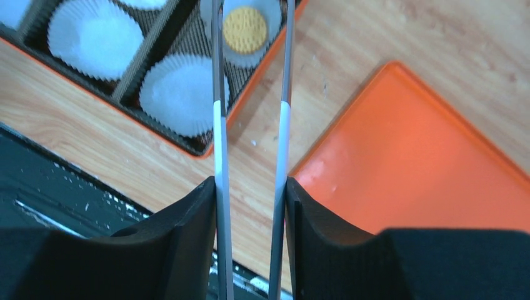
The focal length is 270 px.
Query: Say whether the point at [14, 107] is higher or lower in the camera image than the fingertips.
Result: higher
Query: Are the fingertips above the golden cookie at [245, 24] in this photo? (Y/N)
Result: N
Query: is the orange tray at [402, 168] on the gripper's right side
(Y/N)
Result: Y
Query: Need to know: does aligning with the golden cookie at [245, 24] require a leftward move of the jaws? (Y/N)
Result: Y
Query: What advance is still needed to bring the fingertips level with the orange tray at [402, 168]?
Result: approx. 11.2 cm
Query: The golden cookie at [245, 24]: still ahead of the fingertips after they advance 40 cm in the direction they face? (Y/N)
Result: N
